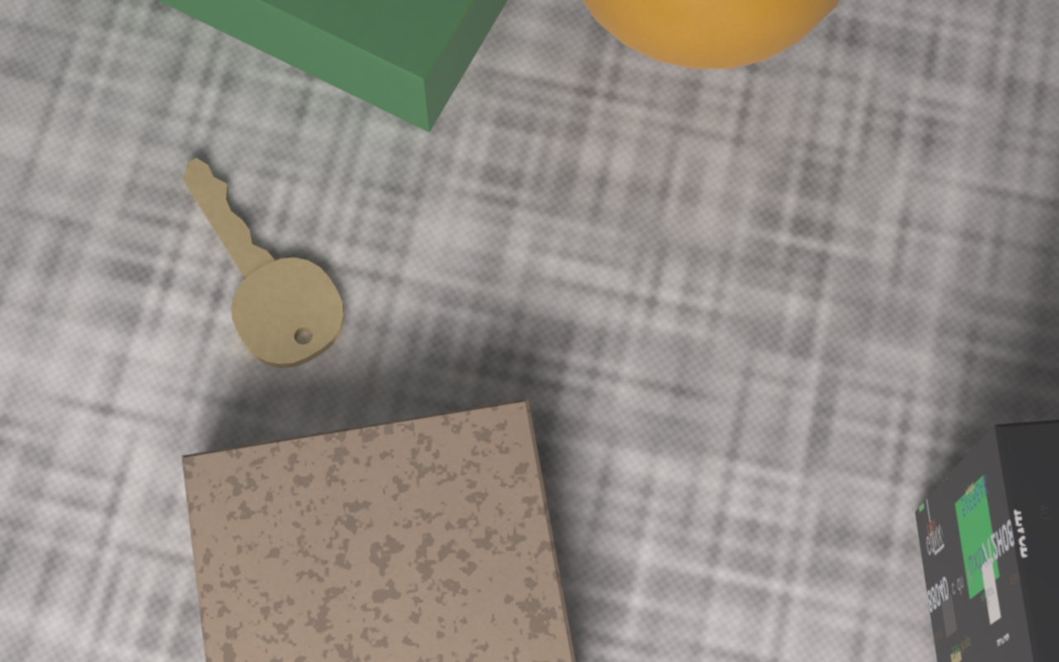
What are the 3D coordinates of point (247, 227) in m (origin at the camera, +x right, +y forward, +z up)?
(-0.062, 0.413, 0.023)

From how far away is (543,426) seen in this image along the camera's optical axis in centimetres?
40.2

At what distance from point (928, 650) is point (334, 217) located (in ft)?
0.522

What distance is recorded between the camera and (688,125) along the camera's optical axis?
42.5cm

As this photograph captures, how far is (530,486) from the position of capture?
1.232ft

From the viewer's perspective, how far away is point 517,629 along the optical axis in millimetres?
366

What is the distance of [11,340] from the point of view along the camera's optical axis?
0.407 m

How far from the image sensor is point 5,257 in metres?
0.413

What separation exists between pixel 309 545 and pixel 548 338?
0.073 meters

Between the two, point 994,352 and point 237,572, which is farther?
point 994,352

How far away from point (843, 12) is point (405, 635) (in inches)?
7.04

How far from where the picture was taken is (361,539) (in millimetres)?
372

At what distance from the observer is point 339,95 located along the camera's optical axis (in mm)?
426

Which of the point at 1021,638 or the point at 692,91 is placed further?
the point at 692,91

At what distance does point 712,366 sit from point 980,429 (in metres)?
0.059

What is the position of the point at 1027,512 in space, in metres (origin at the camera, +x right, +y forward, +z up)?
(0.086, 0.324, -0.032)

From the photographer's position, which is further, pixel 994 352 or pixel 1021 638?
pixel 994 352
